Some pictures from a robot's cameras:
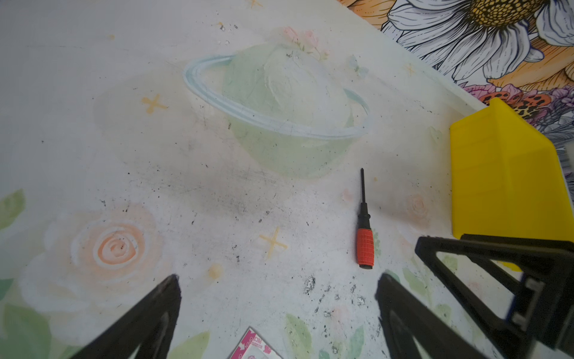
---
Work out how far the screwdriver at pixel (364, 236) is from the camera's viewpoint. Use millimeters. 245 mm
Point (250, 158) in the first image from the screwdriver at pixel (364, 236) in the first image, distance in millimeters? 164 mm
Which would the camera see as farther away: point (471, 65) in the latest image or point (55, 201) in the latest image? Point (471, 65) in the latest image
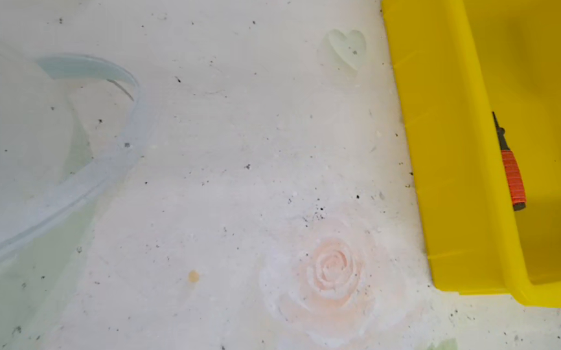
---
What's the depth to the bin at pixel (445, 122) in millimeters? 283 mm
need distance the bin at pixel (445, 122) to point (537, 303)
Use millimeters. 110 mm
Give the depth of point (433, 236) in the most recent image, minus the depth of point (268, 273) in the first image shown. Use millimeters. 93 mm
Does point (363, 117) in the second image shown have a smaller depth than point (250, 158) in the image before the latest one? No
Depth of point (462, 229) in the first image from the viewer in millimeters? 313 mm
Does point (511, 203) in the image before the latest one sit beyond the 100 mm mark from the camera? Yes
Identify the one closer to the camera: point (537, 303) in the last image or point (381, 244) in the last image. Point (537, 303) in the last image
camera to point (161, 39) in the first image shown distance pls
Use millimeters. 234 mm
